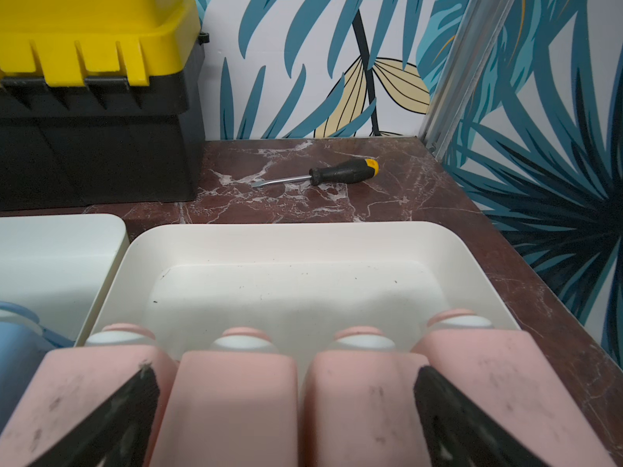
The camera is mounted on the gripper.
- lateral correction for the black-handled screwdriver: right 8.4 centimeters
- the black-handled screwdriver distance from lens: 32.5 centimeters
